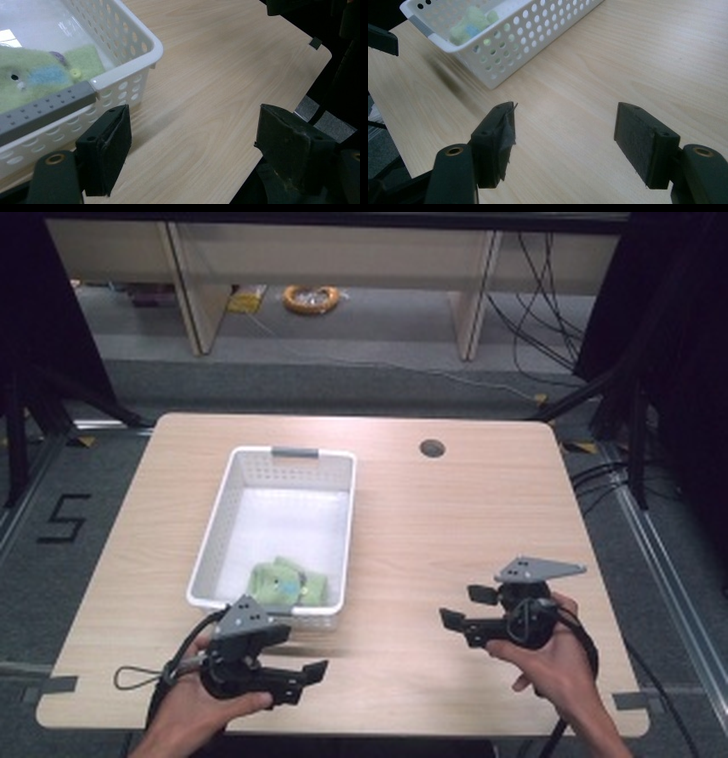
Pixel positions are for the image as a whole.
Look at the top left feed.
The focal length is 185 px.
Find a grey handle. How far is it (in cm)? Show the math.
Pixel: (47, 108)
Edges: (38, 99), (49, 122)
Size in the image = √((49 − 38)² + (122 − 99)²) = 25 px
Physical size ≈ 1.4 cm
Depth = focal length × physical size / size in the image = 185 × 1.4 / 25 = 10.4 cm
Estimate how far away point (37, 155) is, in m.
0.15
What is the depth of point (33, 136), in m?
0.12
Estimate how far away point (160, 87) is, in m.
0.23
